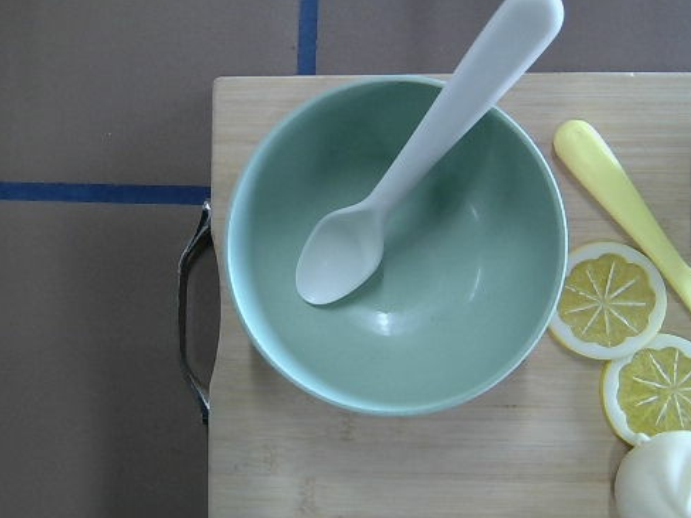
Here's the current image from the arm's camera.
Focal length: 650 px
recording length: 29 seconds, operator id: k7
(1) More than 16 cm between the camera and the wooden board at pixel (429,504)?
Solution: yes
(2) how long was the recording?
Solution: the recording was 29 seconds long.
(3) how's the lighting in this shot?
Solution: it's fairly soft and a bit dim, with a few small shiny reflections inside the bowl.
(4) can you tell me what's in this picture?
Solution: a pale green bowl with a white spoon in it sits on a wooden board, next to some lemon slices, a yellow utensil handle and a white object at the corner.
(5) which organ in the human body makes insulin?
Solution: the pancreas
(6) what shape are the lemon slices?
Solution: round, like flat discs
